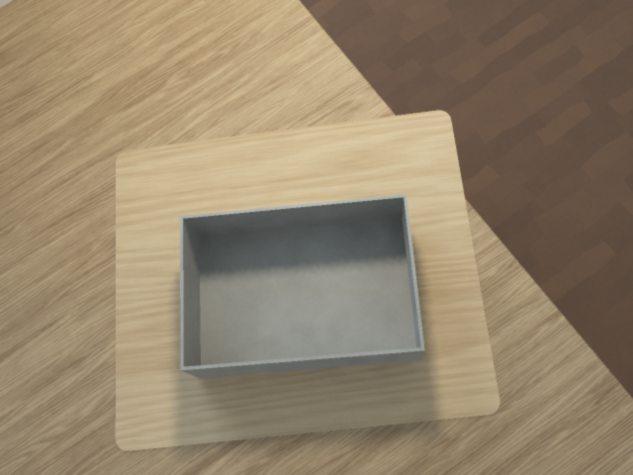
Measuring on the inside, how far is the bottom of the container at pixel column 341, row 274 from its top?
7.7 cm
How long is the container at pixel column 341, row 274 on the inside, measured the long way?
27.2 cm
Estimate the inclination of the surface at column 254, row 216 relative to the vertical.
1°
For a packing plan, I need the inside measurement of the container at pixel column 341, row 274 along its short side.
18.2 cm
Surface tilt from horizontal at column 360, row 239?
0°
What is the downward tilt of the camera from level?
71°
